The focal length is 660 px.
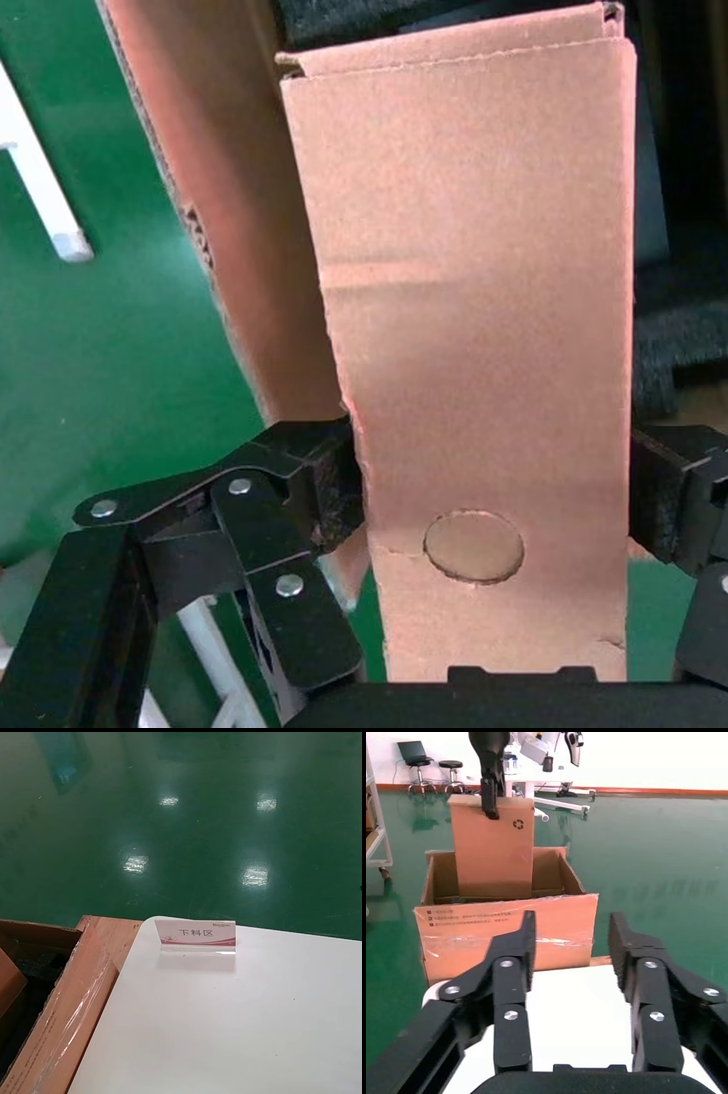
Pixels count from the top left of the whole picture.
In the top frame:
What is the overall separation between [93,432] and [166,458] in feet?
0.469

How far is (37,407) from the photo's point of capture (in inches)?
50.15

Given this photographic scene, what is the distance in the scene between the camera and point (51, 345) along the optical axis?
1.188m

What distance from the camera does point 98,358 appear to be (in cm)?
117.6

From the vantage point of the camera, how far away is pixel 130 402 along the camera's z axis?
1.207m

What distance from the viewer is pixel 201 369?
3.689 ft

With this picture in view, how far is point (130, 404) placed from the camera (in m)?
1.206

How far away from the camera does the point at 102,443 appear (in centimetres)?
127.8

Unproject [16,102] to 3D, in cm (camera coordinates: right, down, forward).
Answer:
(-47.5, -36.0, 96.0)

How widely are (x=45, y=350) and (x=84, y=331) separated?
97 millimetres

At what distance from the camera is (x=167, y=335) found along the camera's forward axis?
43.67 inches

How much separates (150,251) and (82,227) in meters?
0.110

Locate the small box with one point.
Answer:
(470, 351)

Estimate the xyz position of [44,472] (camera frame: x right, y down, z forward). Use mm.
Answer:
(-622, 214, 1359)
